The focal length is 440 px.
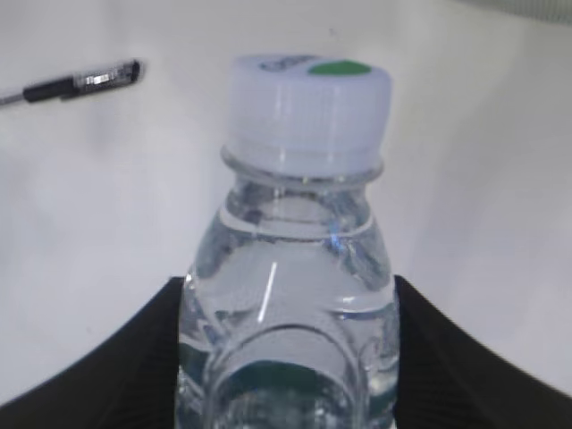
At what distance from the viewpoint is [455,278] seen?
27.7 centimetres

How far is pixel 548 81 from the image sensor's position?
0.831 ft

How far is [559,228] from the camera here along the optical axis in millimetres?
269

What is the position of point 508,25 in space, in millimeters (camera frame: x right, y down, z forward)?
(124, -96, 248)

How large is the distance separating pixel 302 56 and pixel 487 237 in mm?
157

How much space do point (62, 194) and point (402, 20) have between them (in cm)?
22.8

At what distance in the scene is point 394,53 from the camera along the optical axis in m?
0.253

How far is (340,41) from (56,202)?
0.650 ft

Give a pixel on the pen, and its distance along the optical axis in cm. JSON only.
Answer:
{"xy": [86, 83], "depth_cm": 25.9}

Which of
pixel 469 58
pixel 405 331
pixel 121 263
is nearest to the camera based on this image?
pixel 405 331

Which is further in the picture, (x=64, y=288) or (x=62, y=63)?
(x=64, y=288)

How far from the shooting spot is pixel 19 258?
283 mm

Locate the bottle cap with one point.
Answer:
(308, 113)

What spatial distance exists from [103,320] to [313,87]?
0.202m

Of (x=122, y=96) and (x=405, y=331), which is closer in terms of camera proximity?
(x=405, y=331)

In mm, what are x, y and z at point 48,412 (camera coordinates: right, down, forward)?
(-34, 31, 63)

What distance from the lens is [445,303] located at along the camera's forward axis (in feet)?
0.920

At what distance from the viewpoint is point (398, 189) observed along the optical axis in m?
0.268

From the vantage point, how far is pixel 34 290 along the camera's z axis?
28.6cm
